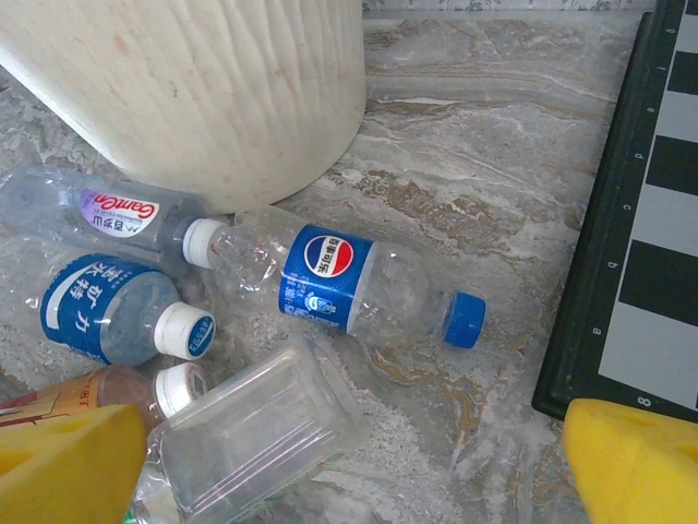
How far off is the Pepsi-labelled bottle at pixel (338,284) from whoever took this picture, in centimeters? Just the number.
22.7

In the approach direction, what's the distance between the fingertips and the checkerboard at pixel (656,218), in centimeters? Just the number.
15.1

Sideways distance, fingertips to the Pepsi-labelled bottle at pixel (338,284), in centimeters?
0.7 to the left

Could you tell me how far to the left or right the checkerboard at pixel (656,218) is from the fingers, in centimeters?
16.9 to the right

